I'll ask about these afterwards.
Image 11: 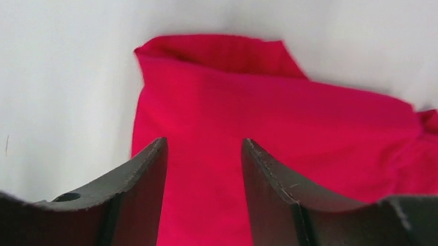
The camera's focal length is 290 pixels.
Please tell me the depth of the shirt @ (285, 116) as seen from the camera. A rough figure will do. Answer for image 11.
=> Looks like 246 mm.
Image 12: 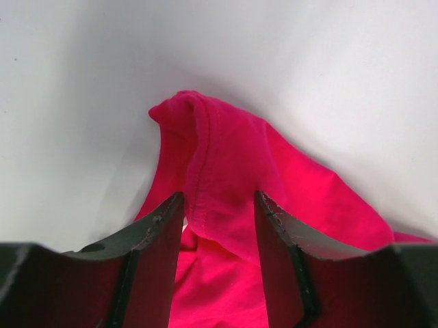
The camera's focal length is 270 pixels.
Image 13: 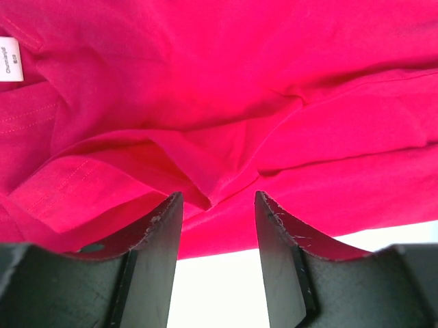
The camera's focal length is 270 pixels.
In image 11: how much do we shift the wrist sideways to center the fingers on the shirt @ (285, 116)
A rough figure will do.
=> About 68 mm right.
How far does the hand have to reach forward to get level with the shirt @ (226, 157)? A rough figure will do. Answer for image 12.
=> 14 mm forward.
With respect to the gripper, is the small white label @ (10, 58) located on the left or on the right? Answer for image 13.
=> That's left.
